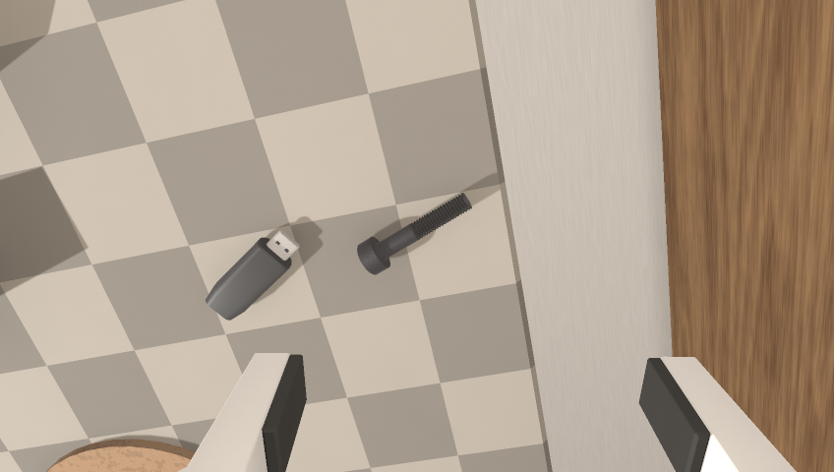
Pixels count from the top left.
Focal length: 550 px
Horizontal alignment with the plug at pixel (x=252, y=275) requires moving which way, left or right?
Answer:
left
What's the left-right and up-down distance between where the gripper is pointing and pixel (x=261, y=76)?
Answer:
left 2.2 in, then up 1.8 in
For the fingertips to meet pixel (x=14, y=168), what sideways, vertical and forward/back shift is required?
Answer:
left 5.5 in, then up 0.6 in, then forward 3.3 in
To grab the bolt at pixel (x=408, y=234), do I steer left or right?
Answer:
left
